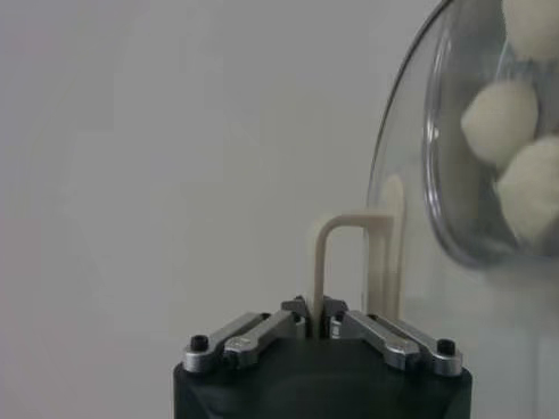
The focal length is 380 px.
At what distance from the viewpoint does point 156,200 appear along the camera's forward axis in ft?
1.887

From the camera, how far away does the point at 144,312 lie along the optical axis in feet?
1.838

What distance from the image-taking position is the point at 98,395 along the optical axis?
1.815 ft

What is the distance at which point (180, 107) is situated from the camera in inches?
22.91

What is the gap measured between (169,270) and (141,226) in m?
0.079

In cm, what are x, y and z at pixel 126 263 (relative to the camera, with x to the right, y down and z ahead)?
(-22.8, 8.1, 57.0)

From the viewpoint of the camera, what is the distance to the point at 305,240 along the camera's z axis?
21.57 inches

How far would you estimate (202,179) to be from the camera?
573 mm

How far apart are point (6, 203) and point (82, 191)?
0.116 metres

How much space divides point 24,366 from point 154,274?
0.230 m

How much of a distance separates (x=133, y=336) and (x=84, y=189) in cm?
23.2

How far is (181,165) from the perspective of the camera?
1.892ft

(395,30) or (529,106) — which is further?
(395,30)

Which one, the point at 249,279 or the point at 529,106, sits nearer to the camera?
the point at 529,106

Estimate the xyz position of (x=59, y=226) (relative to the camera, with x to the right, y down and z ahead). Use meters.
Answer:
(-0.331, 0.025, 0.578)

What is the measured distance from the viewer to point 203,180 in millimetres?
573

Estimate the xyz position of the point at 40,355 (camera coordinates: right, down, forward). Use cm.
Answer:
(-35.1, 21.5, 56.3)

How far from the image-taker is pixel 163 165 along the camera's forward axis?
578 mm

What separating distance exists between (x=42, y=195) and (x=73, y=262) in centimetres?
11.3

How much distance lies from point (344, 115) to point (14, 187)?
0.511 meters

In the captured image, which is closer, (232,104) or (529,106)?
(529,106)
